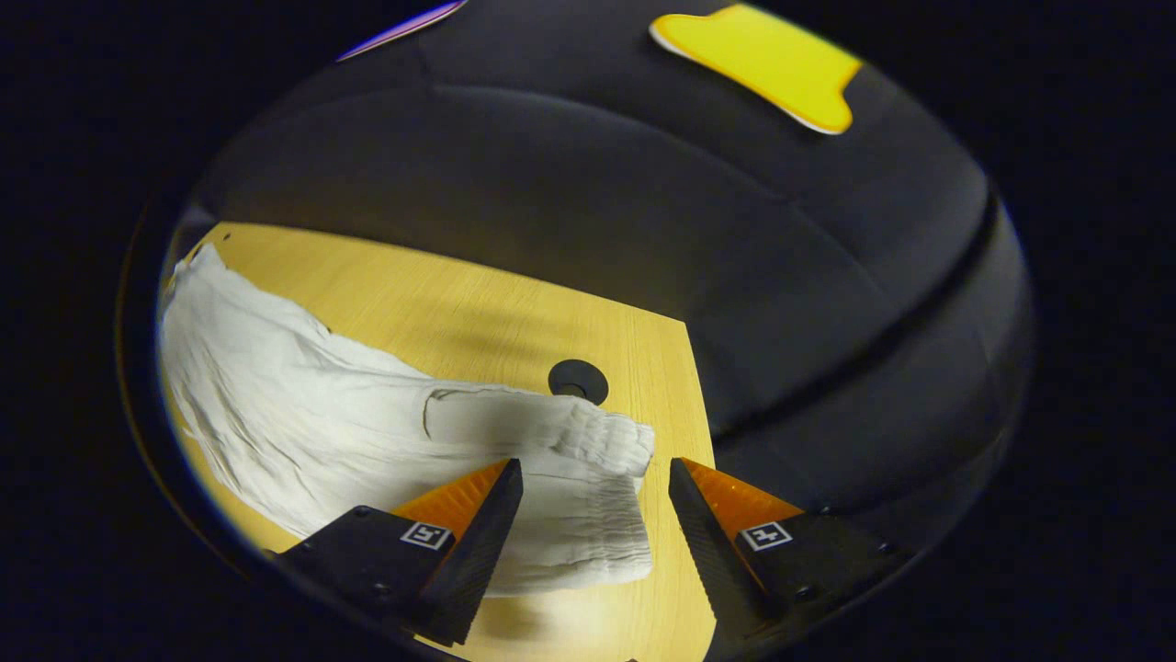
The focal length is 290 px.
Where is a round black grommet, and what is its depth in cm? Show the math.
Location: (577, 380)
Opposite edges: (550, 373), (607, 387)
Apparent size = √((607 − 550)² + (387 − 373)²) = 59 px
Real size ≈ 5.5 cm
Distance from the camera = focal length × real size ÷ apparent size = 290 × 5.5 ÷ 59 = 27.0 cm
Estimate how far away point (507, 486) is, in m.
0.115
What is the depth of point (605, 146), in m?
0.206
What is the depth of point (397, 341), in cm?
22.8
